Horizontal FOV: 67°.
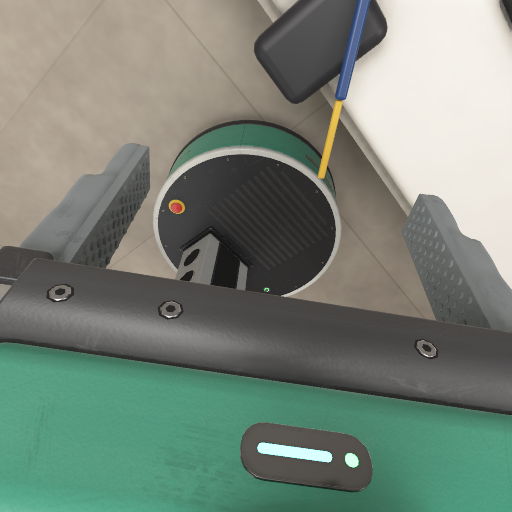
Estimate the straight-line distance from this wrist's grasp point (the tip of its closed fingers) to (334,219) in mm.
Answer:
983

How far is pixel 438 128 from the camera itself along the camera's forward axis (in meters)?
0.448

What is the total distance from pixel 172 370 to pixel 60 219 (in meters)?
0.067

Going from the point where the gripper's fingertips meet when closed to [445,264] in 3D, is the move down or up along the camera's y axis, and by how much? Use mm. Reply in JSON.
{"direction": "down", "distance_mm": 30}

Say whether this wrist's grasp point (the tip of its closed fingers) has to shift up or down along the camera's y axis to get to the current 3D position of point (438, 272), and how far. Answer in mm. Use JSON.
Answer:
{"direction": "down", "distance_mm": 33}

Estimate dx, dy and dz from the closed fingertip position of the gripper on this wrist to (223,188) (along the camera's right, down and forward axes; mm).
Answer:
(-102, -161, 912)

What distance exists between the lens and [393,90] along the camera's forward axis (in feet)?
1.393

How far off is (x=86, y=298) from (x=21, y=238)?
5.848ft

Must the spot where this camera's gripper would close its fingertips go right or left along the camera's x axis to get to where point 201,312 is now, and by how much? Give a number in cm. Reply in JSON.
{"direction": "left", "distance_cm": 2.1}

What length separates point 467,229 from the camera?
53.4 cm

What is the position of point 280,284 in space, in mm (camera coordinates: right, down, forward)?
(82, 96, 1292)

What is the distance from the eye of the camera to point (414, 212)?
16.0 cm

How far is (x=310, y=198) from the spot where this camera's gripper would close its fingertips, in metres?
0.936

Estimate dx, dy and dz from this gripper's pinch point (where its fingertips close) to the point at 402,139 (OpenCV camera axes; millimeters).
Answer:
(164, -112, 297)

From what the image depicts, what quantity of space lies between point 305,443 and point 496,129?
1.657ft

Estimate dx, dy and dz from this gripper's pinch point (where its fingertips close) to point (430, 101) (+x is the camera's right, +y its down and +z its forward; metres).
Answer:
(0.184, -0.145, 0.268)

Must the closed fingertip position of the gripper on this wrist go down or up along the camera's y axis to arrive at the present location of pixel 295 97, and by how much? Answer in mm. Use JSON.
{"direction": "up", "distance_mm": 141}

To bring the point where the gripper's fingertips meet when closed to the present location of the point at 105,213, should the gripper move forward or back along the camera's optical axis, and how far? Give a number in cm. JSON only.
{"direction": "back", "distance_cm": 4.6}

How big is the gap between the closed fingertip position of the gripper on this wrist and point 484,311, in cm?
8.7

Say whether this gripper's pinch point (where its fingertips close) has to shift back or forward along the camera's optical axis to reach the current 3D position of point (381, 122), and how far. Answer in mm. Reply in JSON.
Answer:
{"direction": "forward", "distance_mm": 285}
